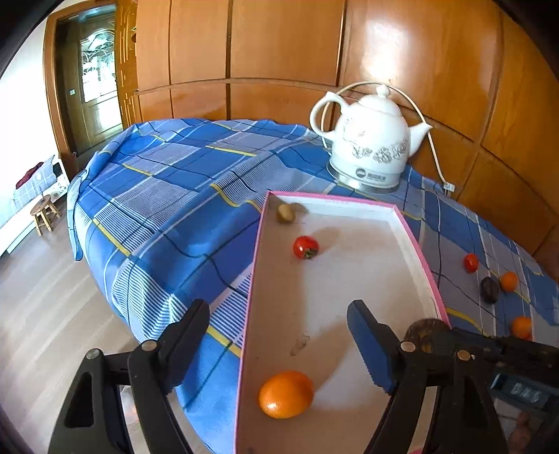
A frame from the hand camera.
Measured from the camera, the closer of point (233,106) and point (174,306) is point (174,306).
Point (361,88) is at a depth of 40.1 cm.
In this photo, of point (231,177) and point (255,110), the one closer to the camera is point (231,177).
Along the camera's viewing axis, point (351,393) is 13.5 cm out.
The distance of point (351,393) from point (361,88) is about 59.2 cm.
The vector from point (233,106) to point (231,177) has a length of 49.3 cm.
